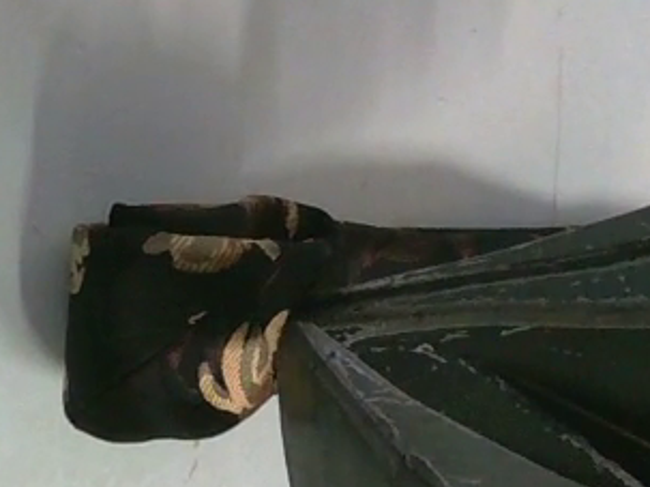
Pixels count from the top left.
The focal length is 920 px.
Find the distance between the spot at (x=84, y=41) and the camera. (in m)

It's about 0.153 m away.

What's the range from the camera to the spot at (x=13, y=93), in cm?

14.5 cm, roughly.

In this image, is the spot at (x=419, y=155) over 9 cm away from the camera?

Yep.

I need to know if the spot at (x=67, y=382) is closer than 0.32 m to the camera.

Yep.

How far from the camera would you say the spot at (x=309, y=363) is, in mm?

That's 128 mm.

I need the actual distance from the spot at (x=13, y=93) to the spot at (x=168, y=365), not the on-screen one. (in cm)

Somewhere around 5.1 cm.

